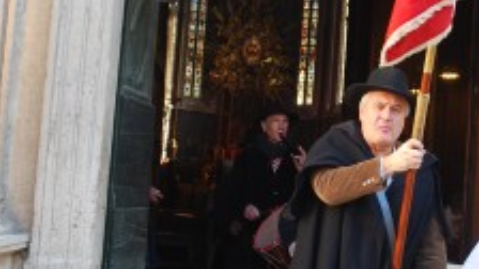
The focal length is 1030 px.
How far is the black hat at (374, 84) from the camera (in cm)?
413.0
